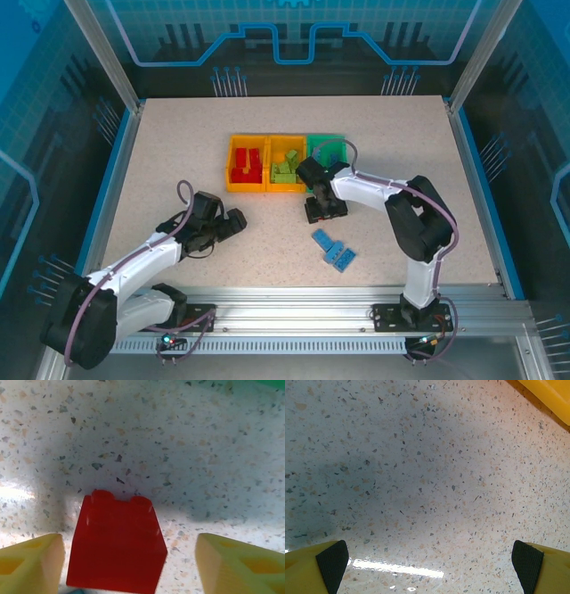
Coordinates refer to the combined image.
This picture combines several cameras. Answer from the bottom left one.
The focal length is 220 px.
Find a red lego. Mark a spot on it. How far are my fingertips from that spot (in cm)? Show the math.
Where the fingertips would meet: pixel (129, 544), depth ~ 9.3 cm
Red lego: pixel (117, 547), depth ~ 6.9 cm
Ahead = object depth - fingertip depth = 6.9 - 9.3 = -2.4 cm
Right of the fingertips ~ -0.4 cm
Down from the fingertips ~ -0.8 cm
Straight-line distance = sqrt(ahead**2 + right**2 + down**2) = sqrt((-2.4)**2 + (-0.4)**2 + (-0.8)**2) = 2.6 cm
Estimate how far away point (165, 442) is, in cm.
9.2
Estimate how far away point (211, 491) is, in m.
0.100
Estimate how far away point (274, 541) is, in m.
0.111
